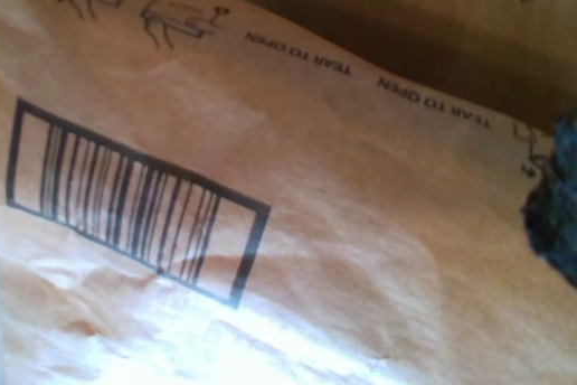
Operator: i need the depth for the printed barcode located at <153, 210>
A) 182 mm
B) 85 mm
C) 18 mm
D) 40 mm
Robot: A
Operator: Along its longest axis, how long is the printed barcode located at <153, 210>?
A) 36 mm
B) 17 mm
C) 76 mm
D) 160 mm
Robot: C
